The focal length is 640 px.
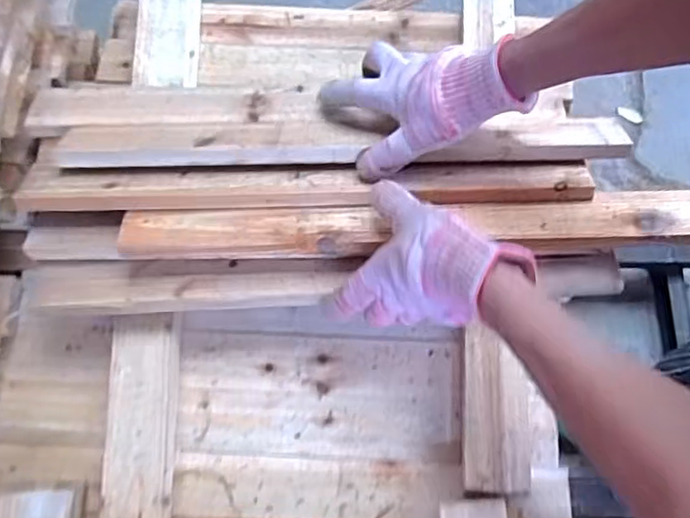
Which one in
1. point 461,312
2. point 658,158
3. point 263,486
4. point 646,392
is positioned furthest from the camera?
point 658,158

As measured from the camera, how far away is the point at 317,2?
1.621 metres

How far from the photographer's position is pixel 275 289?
544 mm

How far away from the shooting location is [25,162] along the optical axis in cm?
61.4

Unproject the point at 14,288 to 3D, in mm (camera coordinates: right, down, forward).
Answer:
(-298, 27, 593)

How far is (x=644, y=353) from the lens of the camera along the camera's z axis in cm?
127.0

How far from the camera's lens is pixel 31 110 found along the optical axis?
1.985ft

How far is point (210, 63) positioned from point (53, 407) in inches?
14.63

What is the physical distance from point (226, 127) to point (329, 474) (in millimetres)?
319

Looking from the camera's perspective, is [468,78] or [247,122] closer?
[468,78]

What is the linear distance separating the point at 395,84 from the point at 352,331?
219 millimetres

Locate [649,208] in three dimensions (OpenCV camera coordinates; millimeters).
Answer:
(258, -43, 539)

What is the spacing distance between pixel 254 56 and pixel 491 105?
0.969 ft

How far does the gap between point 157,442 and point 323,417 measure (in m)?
0.137

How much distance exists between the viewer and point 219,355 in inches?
22.84

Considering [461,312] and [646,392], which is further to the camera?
[461,312]

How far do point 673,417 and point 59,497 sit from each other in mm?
452

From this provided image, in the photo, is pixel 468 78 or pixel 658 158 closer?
pixel 468 78

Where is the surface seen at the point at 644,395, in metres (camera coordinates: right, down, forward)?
(0.173, 0.079, 0.367)

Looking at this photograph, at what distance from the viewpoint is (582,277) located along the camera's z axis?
53.6 cm

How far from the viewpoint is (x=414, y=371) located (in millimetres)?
570

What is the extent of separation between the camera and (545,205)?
54.5 centimetres

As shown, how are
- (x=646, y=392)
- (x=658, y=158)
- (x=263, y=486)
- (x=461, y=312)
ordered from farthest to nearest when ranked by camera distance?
(x=658, y=158), (x=263, y=486), (x=461, y=312), (x=646, y=392)
